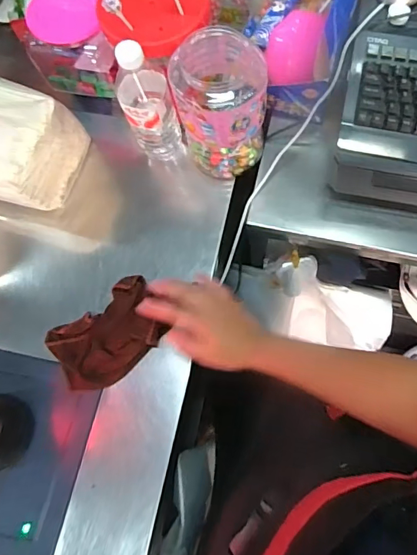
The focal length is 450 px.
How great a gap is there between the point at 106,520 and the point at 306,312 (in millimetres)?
545

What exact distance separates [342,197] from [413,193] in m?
0.106

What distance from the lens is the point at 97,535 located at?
60.7cm

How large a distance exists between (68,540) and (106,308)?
27.9cm

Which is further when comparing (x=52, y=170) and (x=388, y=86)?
(x=52, y=170)

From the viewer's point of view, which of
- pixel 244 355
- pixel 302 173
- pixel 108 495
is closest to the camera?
pixel 244 355

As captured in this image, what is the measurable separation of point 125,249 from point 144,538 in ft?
1.259

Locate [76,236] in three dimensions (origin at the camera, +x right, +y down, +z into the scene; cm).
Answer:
(-22.4, -7.7, 80.3)

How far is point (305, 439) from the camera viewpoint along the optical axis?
71.1cm

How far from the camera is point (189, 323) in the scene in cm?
56.8

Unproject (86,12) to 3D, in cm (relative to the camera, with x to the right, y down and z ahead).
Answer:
(-18.6, -41.2, 67.3)

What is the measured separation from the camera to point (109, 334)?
64.7cm

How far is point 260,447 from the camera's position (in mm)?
709

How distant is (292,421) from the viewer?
2.350ft

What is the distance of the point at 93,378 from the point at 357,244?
1.414 ft

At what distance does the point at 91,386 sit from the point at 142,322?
0.107 m

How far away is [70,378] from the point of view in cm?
65.1

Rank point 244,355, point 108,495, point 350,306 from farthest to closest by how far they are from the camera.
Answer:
point 350,306, point 108,495, point 244,355

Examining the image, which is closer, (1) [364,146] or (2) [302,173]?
(1) [364,146]

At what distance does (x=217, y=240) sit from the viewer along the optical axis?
2.252ft

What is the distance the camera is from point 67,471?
0.629 m

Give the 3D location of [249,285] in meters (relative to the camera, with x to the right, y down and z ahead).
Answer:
(0.083, 0.009, 0.891)

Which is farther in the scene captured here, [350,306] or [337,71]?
[350,306]
